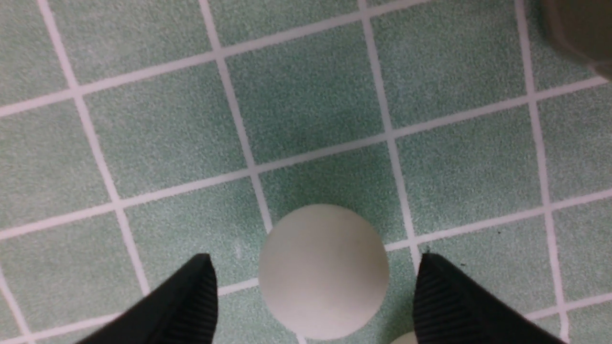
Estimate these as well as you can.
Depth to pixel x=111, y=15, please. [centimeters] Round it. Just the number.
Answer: 13
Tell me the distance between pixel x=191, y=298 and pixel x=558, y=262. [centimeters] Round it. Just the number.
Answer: 13
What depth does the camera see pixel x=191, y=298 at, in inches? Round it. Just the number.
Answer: 4
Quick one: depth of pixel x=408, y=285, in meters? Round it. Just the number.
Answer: 0.16
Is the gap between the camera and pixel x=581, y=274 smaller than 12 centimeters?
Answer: no
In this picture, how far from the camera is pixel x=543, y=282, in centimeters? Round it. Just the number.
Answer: 16
